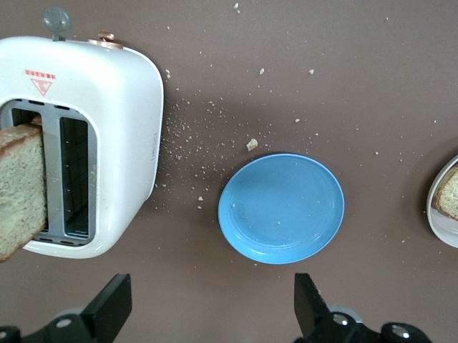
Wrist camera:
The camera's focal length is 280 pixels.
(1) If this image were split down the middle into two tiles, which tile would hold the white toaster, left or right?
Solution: Left
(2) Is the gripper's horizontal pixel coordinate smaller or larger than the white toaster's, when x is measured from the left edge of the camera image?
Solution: Larger
